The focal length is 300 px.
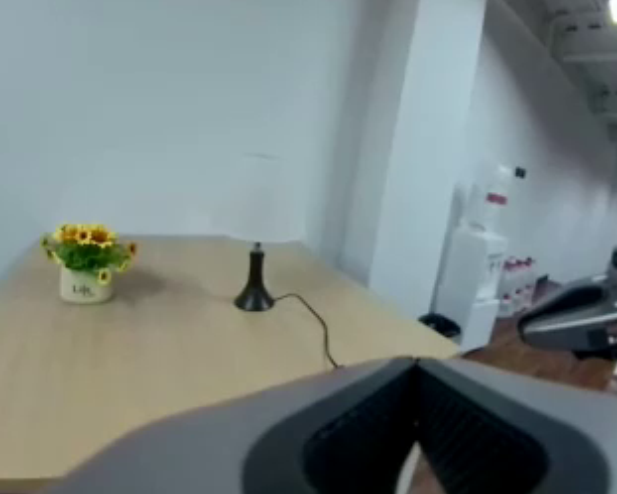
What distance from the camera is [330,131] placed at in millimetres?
1307

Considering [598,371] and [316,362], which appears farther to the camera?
[598,371]

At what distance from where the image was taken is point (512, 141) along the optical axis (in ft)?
6.372

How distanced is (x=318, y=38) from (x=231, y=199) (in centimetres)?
95.2

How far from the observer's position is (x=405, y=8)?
1.091 meters

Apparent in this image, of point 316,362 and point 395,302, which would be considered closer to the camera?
point 316,362

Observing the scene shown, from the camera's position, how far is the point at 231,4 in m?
0.961

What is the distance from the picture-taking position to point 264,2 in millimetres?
1000

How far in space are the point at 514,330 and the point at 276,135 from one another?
223.3 cm

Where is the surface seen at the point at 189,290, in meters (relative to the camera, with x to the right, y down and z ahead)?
(-0.304, 0.112, 0.781)

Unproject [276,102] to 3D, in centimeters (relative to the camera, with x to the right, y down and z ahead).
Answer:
(-15.1, -58.7, 117.2)

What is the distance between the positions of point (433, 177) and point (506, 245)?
73.3 cm

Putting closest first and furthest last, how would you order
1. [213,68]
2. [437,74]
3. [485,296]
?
[213,68], [437,74], [485,296]

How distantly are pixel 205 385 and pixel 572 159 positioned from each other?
397.5cm

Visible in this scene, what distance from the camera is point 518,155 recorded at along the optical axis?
2.027 meters

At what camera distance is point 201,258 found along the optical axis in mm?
1005

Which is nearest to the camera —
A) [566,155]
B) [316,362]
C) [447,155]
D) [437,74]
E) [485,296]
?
[316,362]

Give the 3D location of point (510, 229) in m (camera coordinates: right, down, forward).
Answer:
(1.775, -0.127, 2.252)

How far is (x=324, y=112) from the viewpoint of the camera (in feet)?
4.139

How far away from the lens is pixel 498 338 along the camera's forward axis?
74.75 inches

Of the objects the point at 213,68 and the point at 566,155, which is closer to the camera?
the point at 213,68

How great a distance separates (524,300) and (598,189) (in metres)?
2.764

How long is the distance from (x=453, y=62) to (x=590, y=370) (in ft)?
7.216
